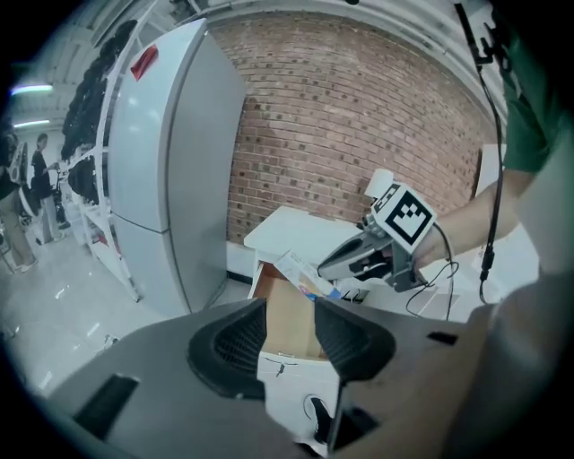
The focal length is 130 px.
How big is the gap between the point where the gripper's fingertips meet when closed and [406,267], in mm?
157

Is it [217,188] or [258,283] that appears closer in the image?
[258,283]

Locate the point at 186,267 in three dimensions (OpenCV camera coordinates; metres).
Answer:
(-0.527, 0.192, 0.585)

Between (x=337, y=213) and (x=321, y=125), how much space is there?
0.604m

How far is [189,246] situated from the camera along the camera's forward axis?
58.6 centimetres

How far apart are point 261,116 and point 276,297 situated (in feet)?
3.494

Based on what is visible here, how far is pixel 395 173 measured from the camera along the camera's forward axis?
30.01 inches

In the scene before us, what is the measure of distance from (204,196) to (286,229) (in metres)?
0.467

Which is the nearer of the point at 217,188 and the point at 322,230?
the point at 322,230

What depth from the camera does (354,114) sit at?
66.4cm

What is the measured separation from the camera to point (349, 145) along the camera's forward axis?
0.746 metres

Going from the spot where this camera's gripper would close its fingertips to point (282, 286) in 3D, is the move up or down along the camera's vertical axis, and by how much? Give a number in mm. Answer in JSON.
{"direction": "down", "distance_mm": 186}

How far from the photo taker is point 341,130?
0.717 m

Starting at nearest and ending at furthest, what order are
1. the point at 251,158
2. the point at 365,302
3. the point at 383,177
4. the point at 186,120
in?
the point at 186,120 < the point at 383,177 < the point at 251,158 < the point at 365,302

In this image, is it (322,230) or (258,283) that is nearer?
(258,283)

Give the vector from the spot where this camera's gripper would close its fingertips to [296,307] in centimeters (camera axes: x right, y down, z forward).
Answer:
(2.0, 25.7, 38.4)

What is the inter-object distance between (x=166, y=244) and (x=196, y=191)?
0.278m

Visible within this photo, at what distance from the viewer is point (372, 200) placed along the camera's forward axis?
84.9 cm

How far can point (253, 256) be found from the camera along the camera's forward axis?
3.525ft

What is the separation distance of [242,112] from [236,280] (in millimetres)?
1349

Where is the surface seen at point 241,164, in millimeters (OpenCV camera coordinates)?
(-332, -461, 858)

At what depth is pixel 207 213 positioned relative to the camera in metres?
0.690

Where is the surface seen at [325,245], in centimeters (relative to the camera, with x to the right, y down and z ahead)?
(13.5, 5.6, 49.6)

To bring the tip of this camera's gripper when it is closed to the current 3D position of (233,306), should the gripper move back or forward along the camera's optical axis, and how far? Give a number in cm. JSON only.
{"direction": "back", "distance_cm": 3.3}

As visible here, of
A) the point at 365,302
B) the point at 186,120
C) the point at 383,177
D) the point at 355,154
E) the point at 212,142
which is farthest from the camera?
the point at 365,302

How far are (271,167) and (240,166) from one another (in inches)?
8.72

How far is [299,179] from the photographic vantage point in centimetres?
86.2
